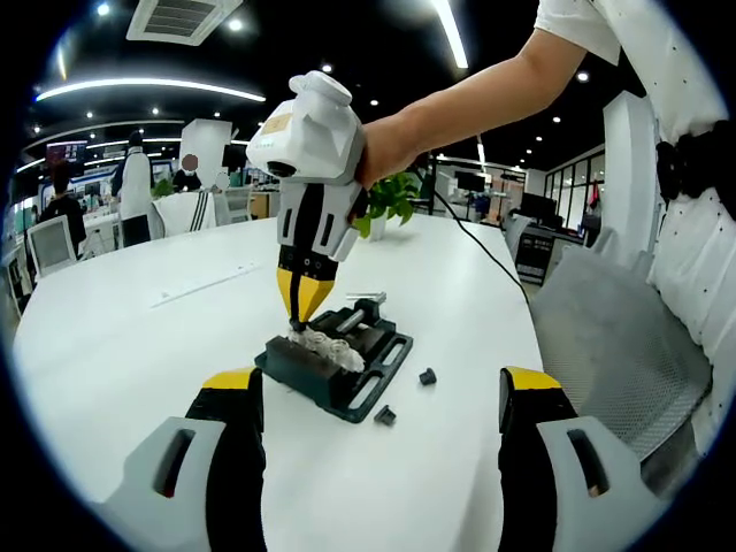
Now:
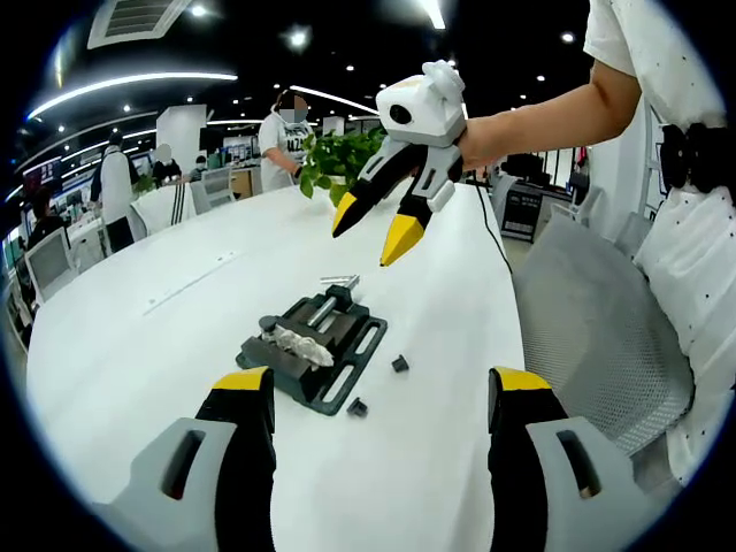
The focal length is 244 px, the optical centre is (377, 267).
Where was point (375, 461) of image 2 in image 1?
[403, 470]
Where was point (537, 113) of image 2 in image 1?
moved
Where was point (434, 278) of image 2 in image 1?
[455, 304]
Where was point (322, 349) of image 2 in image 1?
[354, 353]
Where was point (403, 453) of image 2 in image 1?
[432, 462]
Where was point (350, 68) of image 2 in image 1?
[374, 102]
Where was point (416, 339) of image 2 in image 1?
[441, 356]
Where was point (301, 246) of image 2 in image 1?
hidden
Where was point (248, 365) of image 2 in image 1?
[268, 364]
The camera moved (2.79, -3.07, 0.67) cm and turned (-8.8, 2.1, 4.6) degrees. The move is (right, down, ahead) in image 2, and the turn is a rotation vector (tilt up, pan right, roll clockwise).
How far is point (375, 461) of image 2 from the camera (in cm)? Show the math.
Same point in image 1: (403, 470)
Lens distortion: too large to triangulate
Depth by eye ≈ 15.6 cm
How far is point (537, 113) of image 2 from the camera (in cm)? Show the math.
Same point in image 1: it moved, so can't triangulate
Depth by eye ≈ 18.9 cm
